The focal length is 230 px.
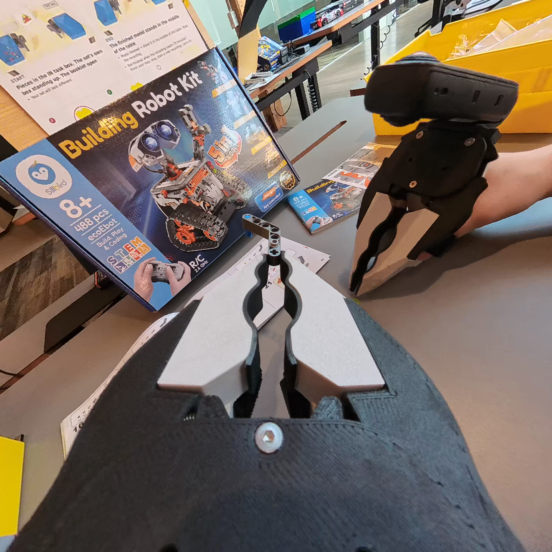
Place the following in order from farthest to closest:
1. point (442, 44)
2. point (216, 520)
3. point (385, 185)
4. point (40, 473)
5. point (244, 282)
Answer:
1. point (442, 44)
2. point (40, 473)
3. point (385, 185)
4. point (244, 282)
5. point (216, 520)

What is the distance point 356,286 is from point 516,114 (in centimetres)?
33.6

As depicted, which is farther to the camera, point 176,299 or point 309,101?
point 309,101

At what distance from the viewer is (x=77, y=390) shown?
1.008 ft

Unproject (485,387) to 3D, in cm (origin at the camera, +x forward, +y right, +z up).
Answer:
(16.7, 15.2, -8.1)

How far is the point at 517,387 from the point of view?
162 mm

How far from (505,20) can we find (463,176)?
463 mm

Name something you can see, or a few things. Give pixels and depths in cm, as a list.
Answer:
- blue kit box [143, 179]: 29.9 cm
- yellow bin [477, 59]: 29.9 cm
- dark grey bent beam [262, 228]: 15.3 cm
- open booklet [275, 297]: 28.7 cm

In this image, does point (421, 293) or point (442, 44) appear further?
point (442, 44)

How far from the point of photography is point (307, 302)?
3.69 inches

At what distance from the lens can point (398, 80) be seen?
0.432ft

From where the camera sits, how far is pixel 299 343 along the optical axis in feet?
0.250

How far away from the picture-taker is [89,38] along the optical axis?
31.5cm

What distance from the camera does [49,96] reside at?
0.306m

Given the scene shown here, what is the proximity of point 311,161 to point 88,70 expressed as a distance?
0.384 m

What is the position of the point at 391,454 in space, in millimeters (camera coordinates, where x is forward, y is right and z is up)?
(47, 24, -36)

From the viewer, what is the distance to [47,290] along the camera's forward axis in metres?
2.349

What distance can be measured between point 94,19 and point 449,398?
596 mm
